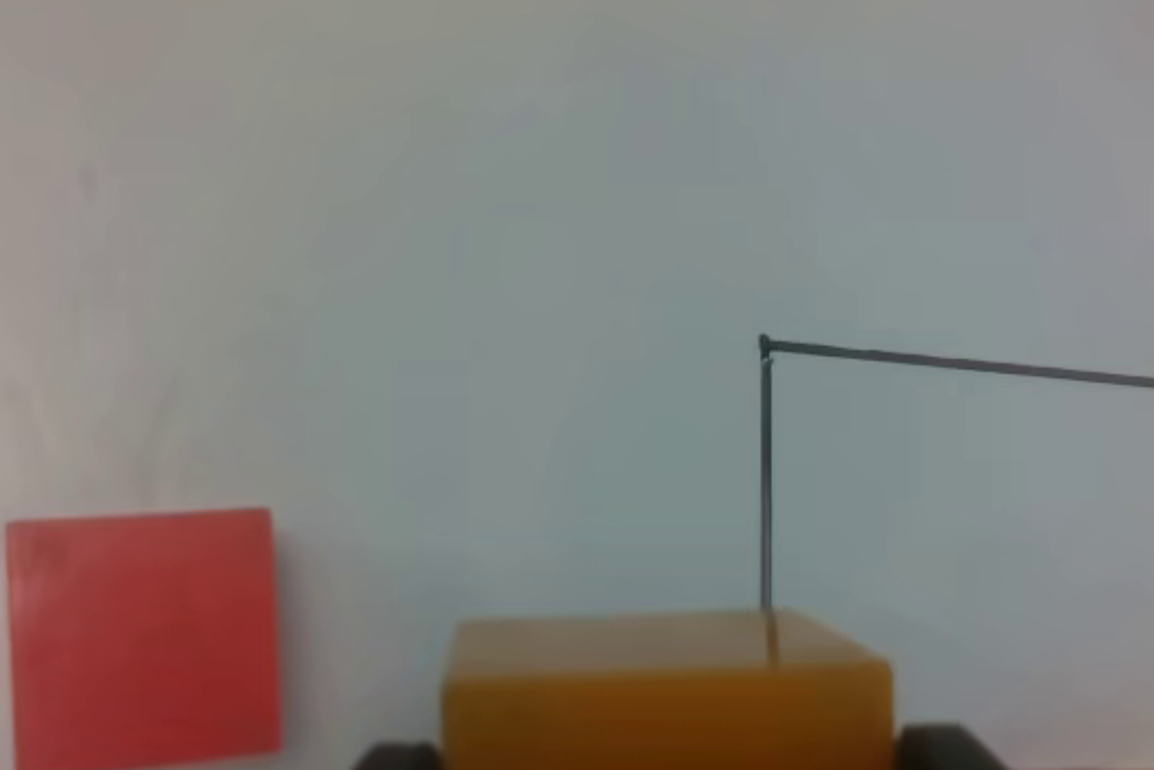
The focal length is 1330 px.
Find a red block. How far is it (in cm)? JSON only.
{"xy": [143, 617], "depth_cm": 21.1}
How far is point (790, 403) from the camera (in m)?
0.305
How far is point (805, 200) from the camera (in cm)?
31.2
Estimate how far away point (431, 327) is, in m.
0.276
